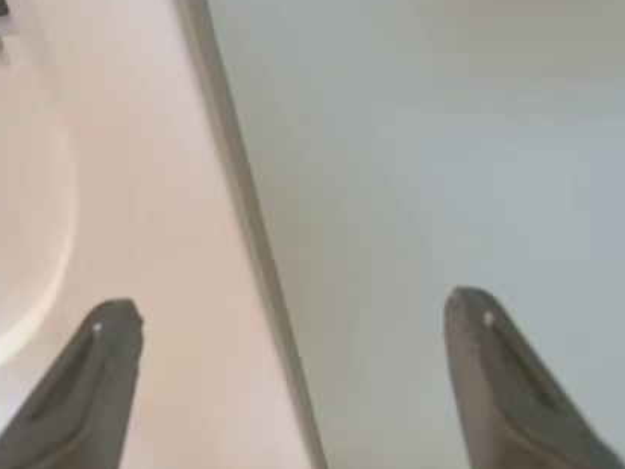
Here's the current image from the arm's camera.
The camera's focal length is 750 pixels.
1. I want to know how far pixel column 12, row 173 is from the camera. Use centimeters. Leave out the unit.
39.6
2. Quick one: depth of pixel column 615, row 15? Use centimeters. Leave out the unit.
27.8
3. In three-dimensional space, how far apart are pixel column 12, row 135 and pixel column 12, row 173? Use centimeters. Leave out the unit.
2.5
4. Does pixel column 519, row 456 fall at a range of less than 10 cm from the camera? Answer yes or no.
yes
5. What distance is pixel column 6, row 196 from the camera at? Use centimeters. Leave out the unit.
40.6
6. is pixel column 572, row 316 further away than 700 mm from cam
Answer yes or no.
no
